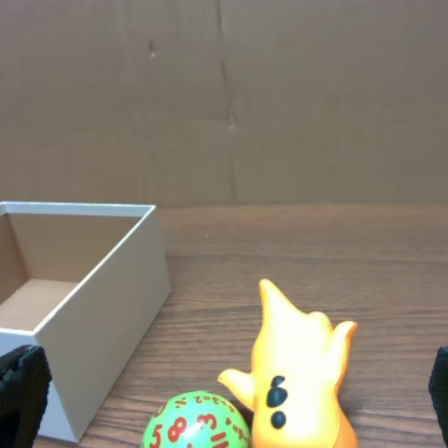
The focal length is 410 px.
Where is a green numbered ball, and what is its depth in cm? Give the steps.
Position in the image: (197, 421)
Opposite edges: (152, 419), (242, 419)
Apparent size = 242 − 152 = 90 px
Physical size ≈ 5.1 cm
Distance from the camera = focal length × physical size / apparent size = 410 × 5.1 / 90 = 23.2 cm
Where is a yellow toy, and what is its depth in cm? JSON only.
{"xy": [289, 390], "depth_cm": 23.6}
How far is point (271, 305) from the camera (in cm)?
30.2
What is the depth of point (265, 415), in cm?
23.2
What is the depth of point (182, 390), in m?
0.322
